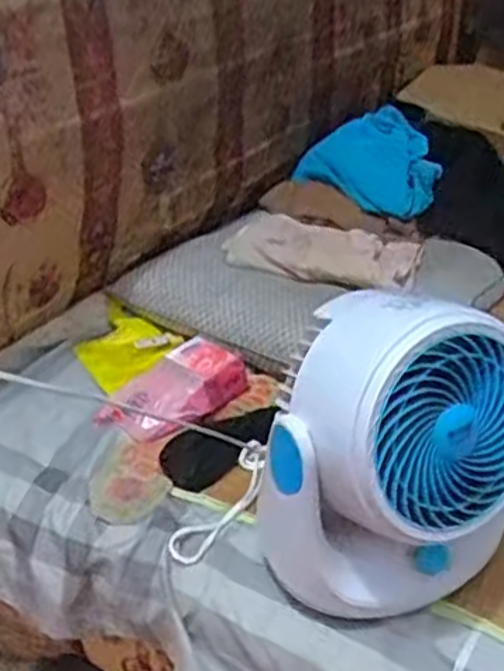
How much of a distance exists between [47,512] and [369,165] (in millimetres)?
708

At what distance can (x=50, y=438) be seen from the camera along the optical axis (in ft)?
2.973

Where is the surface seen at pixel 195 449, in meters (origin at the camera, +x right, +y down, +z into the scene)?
(-0.059, 0.120, 0.871)

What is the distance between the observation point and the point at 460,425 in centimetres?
62.9

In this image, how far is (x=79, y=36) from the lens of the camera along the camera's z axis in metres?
0.911

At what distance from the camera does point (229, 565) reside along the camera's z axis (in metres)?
0.758

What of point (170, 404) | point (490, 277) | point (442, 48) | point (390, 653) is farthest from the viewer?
point (442, 48)

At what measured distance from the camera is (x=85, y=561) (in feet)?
2.571

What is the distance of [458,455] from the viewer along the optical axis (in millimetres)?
633

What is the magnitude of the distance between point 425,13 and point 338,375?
1051 mm

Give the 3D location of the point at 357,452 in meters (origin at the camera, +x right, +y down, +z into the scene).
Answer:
(0.078, 0.086, 0.603)

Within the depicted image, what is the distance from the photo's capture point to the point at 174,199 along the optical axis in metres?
1.116

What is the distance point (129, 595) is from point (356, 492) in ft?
0.892

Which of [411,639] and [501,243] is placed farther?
[501,243]

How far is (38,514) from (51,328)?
32.0 centimetres

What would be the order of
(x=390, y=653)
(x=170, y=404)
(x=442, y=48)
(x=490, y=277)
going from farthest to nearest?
(x=442, y=48), (x=490, y=277), (x=170, y=404), (x=390, y=653)

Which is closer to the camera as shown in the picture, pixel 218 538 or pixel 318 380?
pixel 318 380

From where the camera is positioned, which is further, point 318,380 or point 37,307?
point 37,307

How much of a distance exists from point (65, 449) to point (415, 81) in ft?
3.605

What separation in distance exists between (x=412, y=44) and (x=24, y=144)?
91.8 cm

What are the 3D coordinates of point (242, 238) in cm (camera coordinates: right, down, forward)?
(-1.3, -12.9, 113.3)

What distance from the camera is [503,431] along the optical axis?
654 mm

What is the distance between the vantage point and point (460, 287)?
1.162 metres
